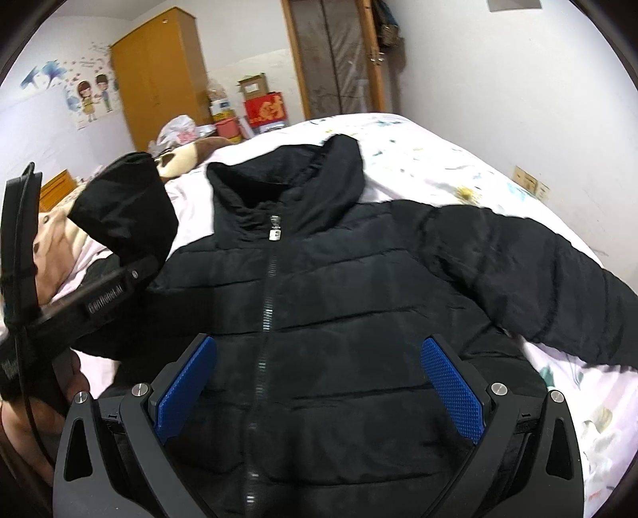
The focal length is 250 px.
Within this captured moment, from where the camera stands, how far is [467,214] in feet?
0.886

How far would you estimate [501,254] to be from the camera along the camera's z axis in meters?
0.208

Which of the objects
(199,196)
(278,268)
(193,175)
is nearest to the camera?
(278,268)

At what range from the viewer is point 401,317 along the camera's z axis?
225 millimetres

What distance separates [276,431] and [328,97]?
3.134 m

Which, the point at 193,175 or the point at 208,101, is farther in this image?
the point at 208,101

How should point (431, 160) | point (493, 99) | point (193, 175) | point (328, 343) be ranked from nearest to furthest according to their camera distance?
1. point (328, 343)
2. point (431, 160)
3. point (193, 175)
4. point (493, 99)

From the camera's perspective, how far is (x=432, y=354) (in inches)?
3.86

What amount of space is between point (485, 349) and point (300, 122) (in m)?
2.799

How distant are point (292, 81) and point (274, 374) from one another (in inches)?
110.45

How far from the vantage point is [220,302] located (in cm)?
28.8

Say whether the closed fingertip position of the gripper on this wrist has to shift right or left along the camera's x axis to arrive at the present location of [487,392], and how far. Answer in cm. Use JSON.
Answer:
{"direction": "right", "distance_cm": 5.7}

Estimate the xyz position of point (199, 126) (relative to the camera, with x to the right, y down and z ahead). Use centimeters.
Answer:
(-100.0, -119.3, 165.9)

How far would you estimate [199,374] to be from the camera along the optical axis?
0.299 ft

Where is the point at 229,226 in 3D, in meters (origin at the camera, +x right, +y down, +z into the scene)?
(-0.145, -0.066, 0.381)

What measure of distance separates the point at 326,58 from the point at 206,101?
145.9 cm

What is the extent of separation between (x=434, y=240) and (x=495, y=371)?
165 millimetres

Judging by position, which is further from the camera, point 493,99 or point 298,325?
point 493,99

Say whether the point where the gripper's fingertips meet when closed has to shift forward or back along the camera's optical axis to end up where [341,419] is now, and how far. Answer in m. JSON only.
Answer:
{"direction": "forward", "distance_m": 0.033}

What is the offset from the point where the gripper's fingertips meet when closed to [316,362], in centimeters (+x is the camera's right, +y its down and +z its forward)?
(-0.2, 4.9, 8.0)

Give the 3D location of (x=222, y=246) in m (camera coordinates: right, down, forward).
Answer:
(-0.150, -0.032, 0.366)

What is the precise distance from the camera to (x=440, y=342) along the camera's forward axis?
0.096 m

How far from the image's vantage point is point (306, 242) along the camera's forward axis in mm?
336

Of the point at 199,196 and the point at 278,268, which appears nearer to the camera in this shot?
the point at 278,268

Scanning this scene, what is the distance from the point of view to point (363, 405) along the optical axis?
0.551ft

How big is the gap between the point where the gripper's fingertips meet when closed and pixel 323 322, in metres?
0.116

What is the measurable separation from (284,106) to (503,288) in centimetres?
272.3
